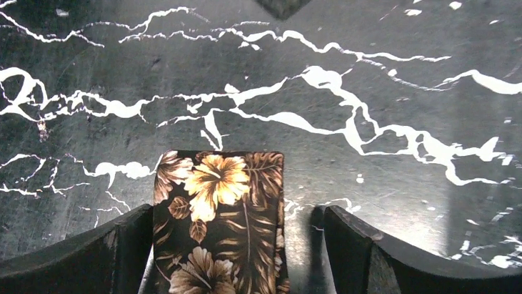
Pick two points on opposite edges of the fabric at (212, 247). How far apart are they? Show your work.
Real size ~ 4.8 cm
Opposite edges: (153, 247), (284, 247)
Size in the image = 284 - 153 = 131 px
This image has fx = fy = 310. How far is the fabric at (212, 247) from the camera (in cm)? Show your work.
Depth = focal length * real size / size in the image = 310 * 4.8 / 131 = 11.4 cm
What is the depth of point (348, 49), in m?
0.168
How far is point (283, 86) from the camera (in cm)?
16.6
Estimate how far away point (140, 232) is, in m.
0.130
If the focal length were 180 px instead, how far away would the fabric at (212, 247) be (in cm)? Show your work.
Depth = focal length * real size / size in the image = 180 * 4.8 / 131 = 6.6 cm
